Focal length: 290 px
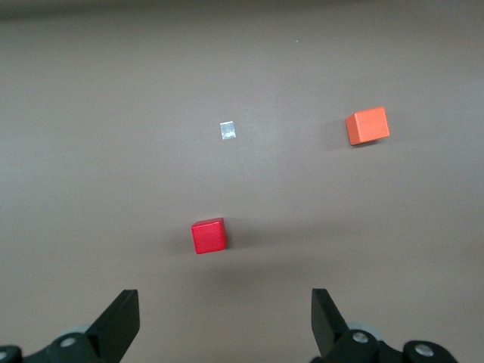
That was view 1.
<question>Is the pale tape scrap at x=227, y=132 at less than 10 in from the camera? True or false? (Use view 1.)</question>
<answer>false</answer>
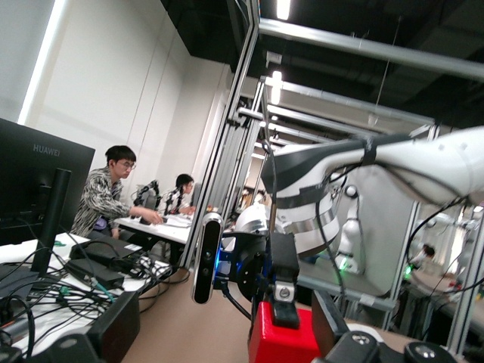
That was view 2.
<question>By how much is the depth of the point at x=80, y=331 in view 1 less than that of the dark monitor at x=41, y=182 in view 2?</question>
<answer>11.8 in</answer>
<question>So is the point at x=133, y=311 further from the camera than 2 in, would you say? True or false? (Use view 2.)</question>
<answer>true</answer>
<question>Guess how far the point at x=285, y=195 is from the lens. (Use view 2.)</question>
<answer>approx. 19.8 in</answer>
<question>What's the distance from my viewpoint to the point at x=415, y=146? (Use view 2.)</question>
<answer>approx. 20.3 in</answer>
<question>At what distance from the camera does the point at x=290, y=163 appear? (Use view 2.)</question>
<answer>approx. 19.8 in</answer>
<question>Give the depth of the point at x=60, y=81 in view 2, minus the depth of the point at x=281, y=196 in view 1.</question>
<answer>82.8 in</answer>
